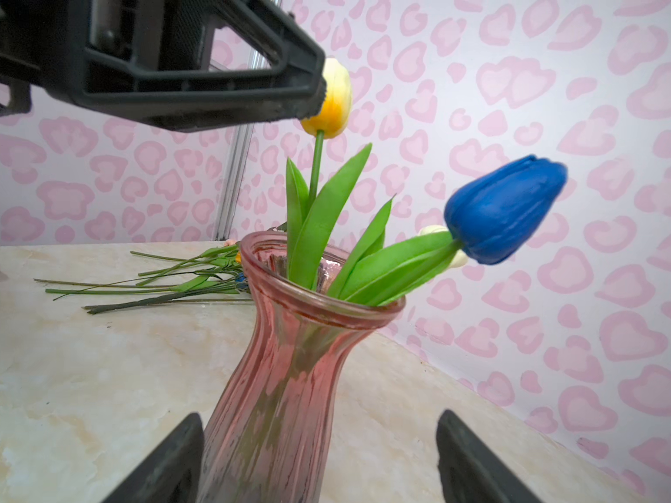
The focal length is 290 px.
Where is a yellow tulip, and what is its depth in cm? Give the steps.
Pixel: (330, 120)
Opposite edges: (320, 130), (345, 69)
Apparent span = sqrt((345 - 320)**2 + (130 - 69)**2) = 66 px
True span ~ 4.0 cm
Depth = focal length * true span / apparent span = 290 * 4.0 / 66 = 17.6 cm
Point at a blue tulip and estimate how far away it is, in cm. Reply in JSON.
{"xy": [496, 210], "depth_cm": 11.2}
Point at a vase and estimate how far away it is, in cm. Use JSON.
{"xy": [270, 426], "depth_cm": 16.4}
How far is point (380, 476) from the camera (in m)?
0.313
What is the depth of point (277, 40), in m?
0.101
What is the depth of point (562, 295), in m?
0.487
